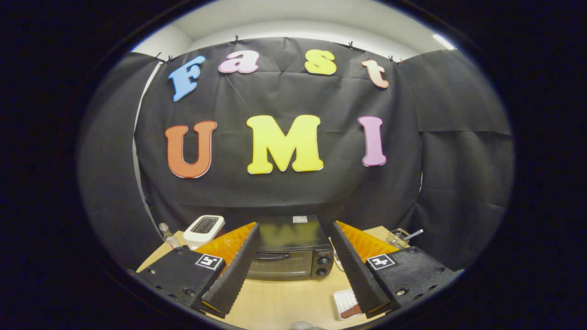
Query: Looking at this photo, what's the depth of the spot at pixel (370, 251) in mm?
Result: 78
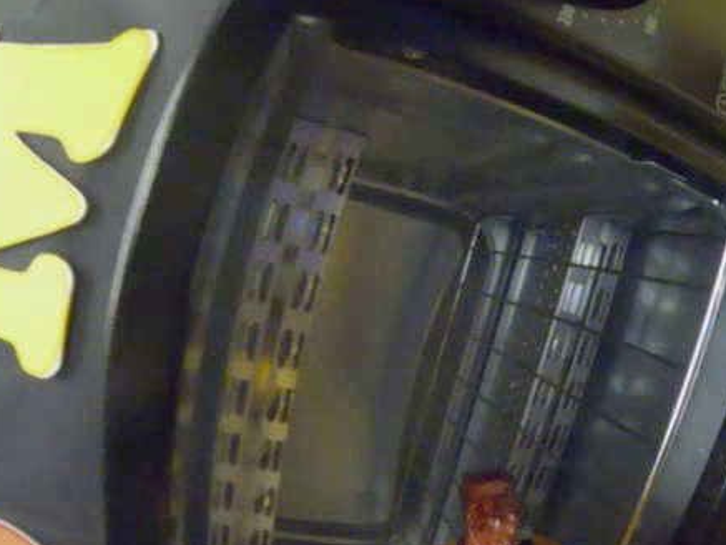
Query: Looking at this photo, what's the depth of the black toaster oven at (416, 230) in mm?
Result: 318
